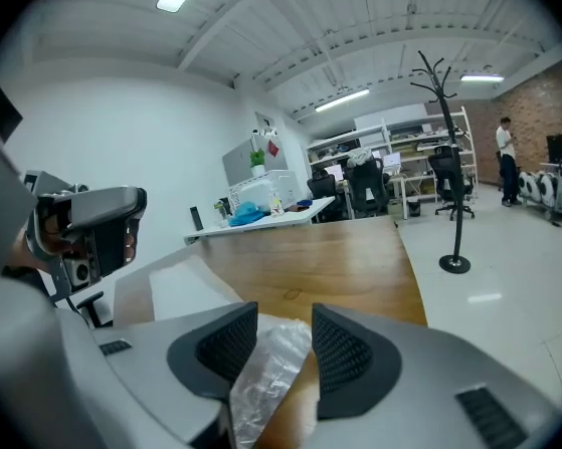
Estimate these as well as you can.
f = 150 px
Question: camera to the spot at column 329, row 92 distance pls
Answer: 258 centimeters

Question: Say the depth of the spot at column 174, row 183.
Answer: 119 centimeters

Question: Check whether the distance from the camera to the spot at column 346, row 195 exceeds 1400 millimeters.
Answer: yes

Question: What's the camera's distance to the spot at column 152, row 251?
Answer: 100 centimeters

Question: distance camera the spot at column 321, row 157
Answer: 355 centimeters

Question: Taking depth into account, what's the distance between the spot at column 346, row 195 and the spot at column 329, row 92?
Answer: 232 centimeters

